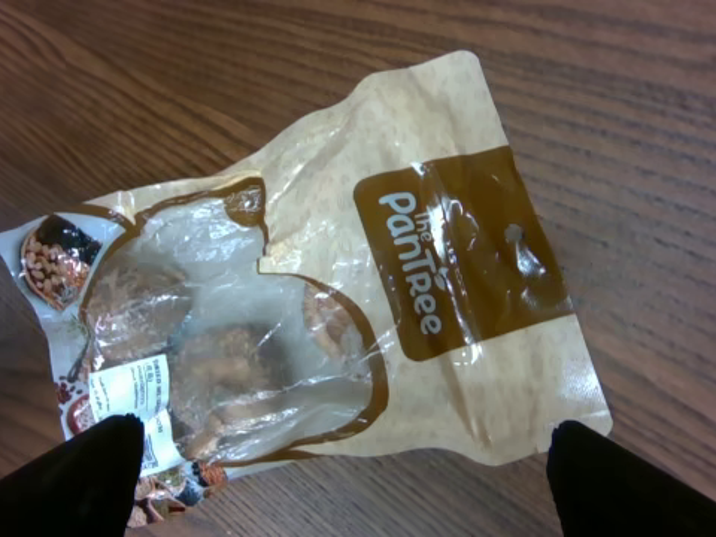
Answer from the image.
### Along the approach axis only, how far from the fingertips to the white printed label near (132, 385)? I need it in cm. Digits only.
9.3

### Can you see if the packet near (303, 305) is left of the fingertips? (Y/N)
Y

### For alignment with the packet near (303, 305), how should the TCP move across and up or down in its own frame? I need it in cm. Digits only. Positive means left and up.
[+1.8, -2.3]

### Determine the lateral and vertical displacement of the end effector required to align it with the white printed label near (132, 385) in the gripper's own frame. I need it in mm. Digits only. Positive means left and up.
[+92, -60]

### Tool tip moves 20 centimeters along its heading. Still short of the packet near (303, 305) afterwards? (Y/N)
N

